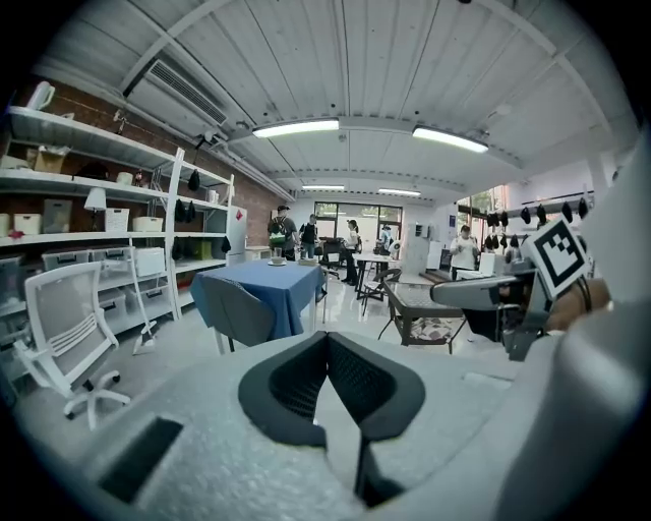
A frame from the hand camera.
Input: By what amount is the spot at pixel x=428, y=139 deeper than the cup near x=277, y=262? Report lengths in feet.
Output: Around 2.4 feet
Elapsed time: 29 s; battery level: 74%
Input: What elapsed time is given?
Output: The elapsed time is 29 s.
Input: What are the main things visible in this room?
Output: There are shelves with boxes, chairs, tables, a few people, ceiling lights and a robot gripper.
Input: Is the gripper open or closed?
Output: It is partly open.
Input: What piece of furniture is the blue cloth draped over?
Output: Table
